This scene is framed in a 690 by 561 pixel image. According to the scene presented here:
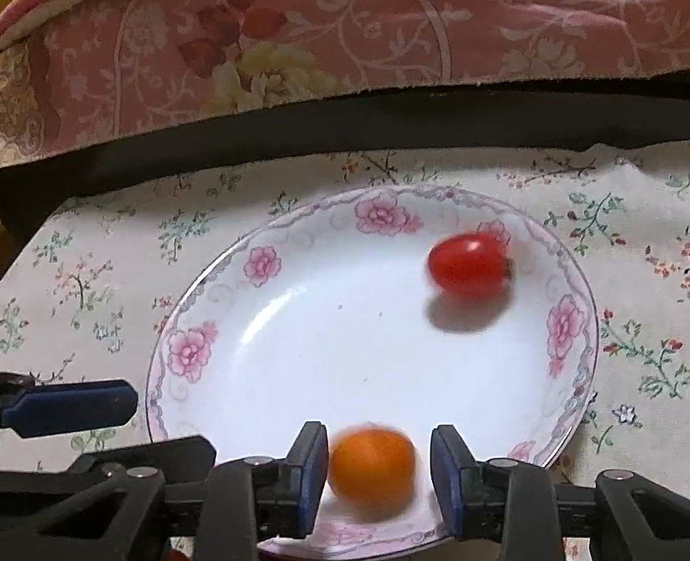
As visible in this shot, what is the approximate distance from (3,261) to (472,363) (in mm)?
894

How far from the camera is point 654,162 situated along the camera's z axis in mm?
270

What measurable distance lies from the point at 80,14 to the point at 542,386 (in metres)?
0.412

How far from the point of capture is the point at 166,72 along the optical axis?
341 millimetres

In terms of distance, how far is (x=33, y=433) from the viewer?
0.158 metres

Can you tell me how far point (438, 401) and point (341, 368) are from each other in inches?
1.84

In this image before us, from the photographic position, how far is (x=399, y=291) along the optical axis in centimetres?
24.8

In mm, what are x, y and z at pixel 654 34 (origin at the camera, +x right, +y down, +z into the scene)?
(166, -139, 233)

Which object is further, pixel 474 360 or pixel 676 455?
pixel 474 360

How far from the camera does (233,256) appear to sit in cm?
26.0

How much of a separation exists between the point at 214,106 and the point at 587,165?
24.3cm

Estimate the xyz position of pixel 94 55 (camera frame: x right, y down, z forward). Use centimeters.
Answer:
(-19.7, -17.7, 35.5)

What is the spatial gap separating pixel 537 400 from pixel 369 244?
0.122 meters

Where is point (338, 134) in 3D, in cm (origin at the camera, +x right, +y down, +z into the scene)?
(-0.5, -9.7, 34.2)

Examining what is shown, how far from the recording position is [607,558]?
6.8 centimetres

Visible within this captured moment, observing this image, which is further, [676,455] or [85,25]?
[85,25]

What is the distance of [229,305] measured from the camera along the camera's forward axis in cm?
25.4

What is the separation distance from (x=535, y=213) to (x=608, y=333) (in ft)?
0.261

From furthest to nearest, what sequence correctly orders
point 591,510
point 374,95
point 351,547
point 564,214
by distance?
1. point 374,95
2. point 564,214
3. point 351,547
4. point 591,510

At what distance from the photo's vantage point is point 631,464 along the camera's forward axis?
166 mm

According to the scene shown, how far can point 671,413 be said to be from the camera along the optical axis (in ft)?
0.570

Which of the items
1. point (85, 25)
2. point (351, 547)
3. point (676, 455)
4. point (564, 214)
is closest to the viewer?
point (351, 547)

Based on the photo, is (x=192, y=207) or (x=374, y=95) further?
(x=192, y=207)
